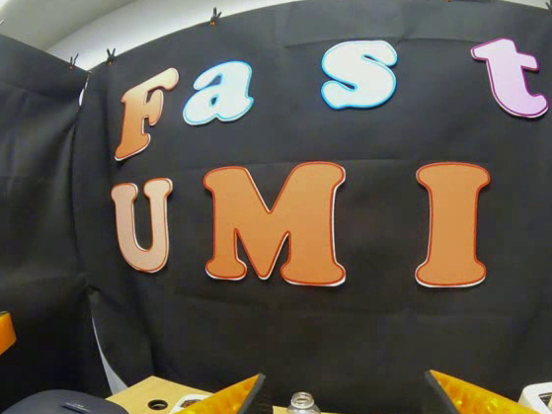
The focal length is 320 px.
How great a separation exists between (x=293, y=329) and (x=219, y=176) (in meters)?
0.461

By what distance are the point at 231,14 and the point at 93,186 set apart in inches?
30.14

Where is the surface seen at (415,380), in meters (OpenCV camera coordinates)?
(0.306, 0.458, 0.576)

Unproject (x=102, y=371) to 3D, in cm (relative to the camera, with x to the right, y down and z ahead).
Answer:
(-71.7, 66.5, 92.4)

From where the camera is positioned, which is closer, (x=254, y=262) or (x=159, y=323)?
(x=254, y=262)

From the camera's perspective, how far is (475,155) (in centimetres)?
58.1

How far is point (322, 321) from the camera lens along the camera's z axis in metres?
0.675

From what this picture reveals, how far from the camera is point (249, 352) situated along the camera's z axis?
74.0 centimetres

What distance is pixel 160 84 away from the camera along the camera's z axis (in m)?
0.898

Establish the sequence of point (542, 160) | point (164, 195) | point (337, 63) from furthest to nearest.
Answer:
1. point (164, 195)
2. point (337, 63)
3. point (542, 160)

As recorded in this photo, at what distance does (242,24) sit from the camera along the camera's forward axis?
814mm

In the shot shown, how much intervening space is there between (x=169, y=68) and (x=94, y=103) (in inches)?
13.45

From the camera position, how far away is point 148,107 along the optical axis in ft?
2.973

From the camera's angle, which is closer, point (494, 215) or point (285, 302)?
point (494, 215)

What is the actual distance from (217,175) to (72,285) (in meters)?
0.644

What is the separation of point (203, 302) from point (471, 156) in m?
0.772

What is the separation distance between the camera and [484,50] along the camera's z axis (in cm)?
58.3

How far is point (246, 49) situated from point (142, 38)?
21.78 inches

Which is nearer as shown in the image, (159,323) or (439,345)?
(439,345)

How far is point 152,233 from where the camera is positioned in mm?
869

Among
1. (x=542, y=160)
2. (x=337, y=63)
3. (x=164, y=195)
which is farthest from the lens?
(x=164, y=195)

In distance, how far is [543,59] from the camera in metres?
0.520

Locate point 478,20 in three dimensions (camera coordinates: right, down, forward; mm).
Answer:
(505, -617, 590)
